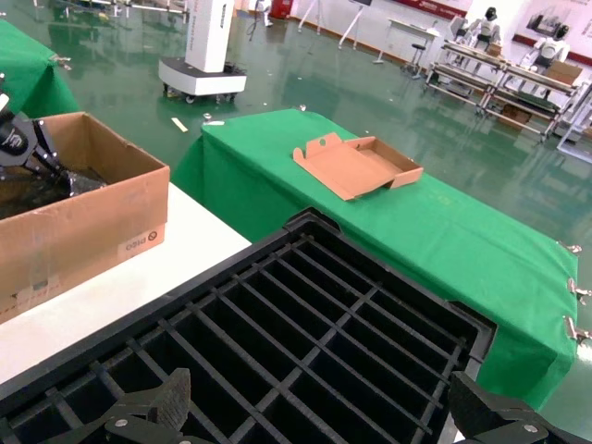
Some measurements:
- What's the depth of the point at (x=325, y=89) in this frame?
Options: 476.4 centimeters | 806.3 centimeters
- 476.4 centimeters
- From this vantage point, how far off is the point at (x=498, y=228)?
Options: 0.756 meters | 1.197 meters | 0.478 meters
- 1.197 meters
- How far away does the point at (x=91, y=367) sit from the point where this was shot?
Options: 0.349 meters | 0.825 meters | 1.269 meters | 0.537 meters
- 0.349 meters
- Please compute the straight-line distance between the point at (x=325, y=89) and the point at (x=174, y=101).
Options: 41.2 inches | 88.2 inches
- 88.2 inches
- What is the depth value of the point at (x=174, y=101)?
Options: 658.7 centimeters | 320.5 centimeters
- 320.5 centimeters
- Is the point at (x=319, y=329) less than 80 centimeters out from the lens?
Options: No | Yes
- Yes
